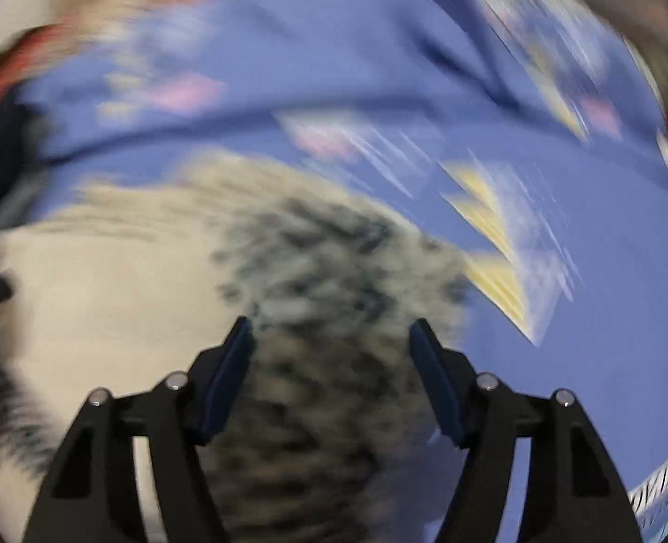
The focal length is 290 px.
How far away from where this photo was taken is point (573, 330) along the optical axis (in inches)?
5.38

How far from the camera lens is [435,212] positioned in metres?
0.185

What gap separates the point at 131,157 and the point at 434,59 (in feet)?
1.113

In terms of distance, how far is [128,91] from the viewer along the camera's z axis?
247 millimetres

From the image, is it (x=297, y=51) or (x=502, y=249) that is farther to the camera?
(x=297, y=51)

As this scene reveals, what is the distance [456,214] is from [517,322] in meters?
0.083

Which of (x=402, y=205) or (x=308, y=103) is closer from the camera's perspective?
(x=402, y=205)

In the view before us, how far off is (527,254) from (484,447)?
0.156m

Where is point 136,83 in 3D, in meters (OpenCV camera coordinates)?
(-0.249, -0.232, 0.244)

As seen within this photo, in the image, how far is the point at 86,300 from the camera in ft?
0.431

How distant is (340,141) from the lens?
8.87 inches

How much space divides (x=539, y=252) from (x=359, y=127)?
7.07 inches

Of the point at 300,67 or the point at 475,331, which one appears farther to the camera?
the point at 300,67

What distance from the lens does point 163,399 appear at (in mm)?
67

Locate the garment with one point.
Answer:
(316,262)

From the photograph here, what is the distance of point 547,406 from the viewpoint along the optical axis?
62 millimetres

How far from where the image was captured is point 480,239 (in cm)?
17.3

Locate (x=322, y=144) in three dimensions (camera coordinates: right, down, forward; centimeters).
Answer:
(-1.0, -10.5, 22.5)

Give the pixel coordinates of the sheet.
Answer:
(609,334)
